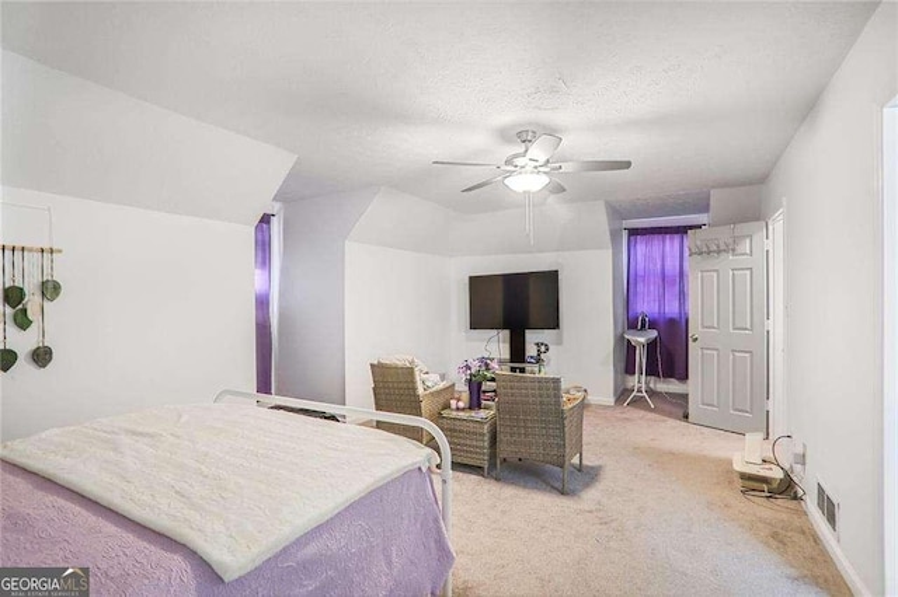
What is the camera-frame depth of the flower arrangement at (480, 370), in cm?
367.5
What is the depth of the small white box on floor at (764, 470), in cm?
295.6
